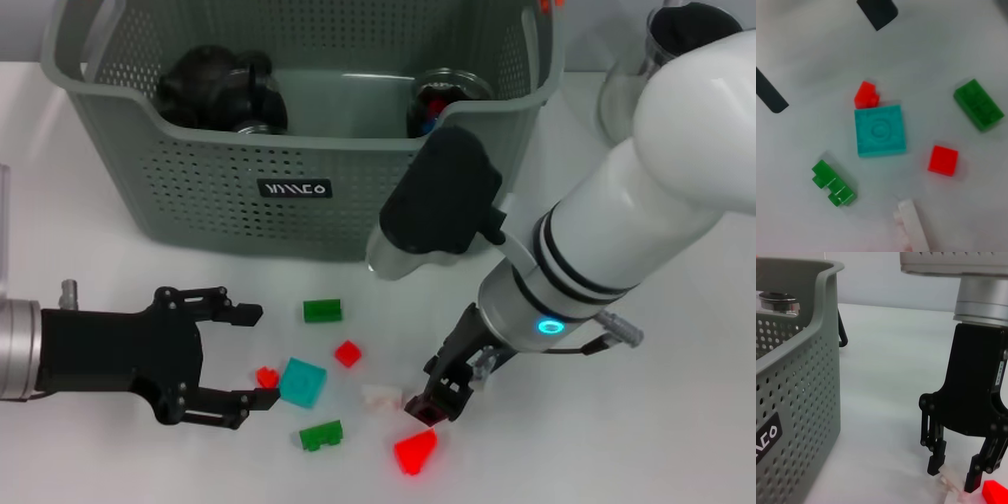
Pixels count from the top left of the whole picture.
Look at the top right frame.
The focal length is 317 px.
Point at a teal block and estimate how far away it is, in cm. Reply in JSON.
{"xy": [880, 130], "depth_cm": 21.2}
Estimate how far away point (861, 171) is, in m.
0.213
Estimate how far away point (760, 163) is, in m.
0.220
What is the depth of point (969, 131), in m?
0.214
